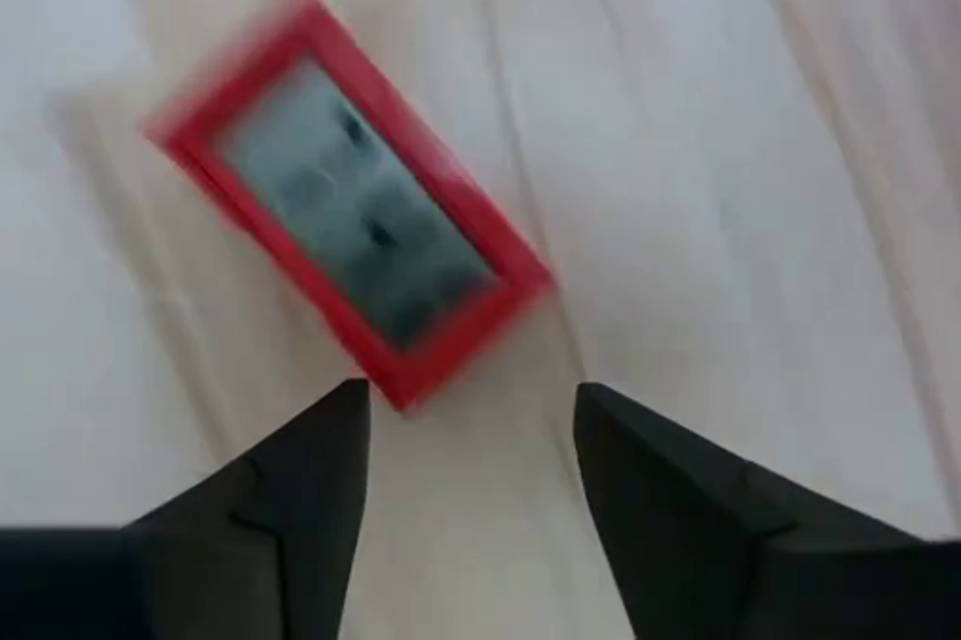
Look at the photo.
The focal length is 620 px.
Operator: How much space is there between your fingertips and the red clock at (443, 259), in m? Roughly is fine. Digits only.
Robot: 0.03
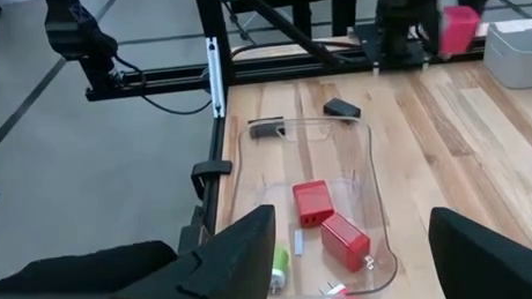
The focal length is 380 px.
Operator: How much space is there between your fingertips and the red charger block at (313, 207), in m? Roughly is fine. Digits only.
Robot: 0.38
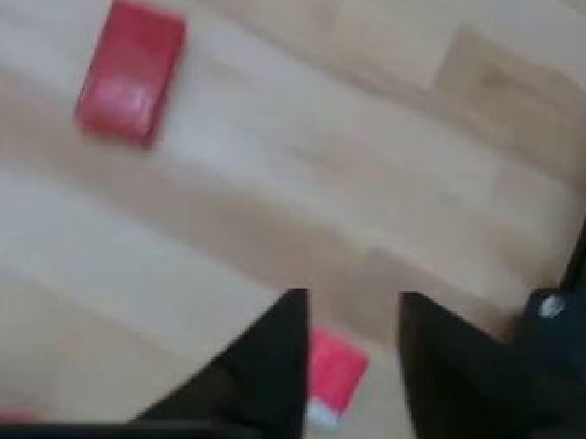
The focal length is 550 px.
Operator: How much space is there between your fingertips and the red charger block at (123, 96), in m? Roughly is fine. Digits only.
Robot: 0.18
